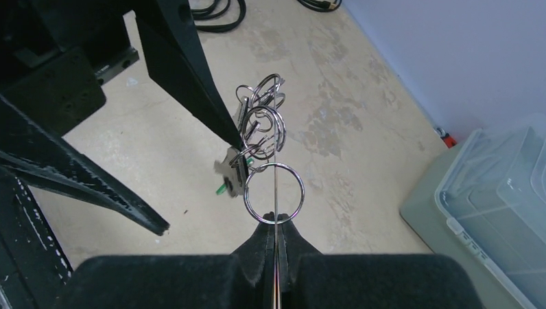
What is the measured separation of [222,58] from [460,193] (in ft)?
1.495

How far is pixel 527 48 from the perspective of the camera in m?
0.509

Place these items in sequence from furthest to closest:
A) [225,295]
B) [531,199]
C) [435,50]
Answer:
[435,50] → [531,199] → [225,295]

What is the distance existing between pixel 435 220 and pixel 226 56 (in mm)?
463

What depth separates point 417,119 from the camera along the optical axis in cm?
66.4

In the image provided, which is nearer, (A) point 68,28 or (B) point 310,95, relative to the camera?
(A) point 68,28

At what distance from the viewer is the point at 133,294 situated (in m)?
0.032

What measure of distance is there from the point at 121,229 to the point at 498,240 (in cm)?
53.0

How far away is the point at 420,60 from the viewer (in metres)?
0.668

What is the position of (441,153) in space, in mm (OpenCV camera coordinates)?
(357, -2, 620)

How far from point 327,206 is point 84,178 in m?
0.431

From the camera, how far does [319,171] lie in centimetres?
53.2

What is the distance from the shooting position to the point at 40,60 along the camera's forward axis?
5.21 inches

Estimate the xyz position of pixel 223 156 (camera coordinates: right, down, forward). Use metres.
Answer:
(-0.080, 0.003, 0.484)

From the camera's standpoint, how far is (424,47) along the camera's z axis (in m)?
0.648

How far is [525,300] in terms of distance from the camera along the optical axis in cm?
43.4

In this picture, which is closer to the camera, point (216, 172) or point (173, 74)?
point (173, 74)

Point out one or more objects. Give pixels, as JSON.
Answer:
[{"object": "keyring", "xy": [289, 169]}]
